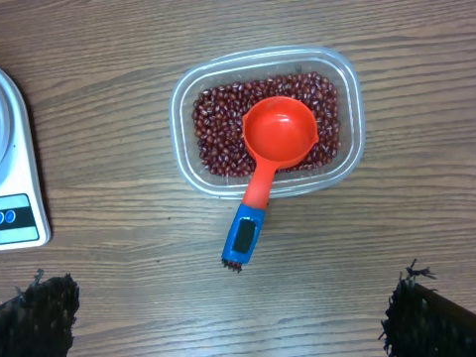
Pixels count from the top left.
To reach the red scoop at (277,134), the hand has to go right.
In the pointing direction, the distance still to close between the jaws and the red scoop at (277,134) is 20.1 cm.
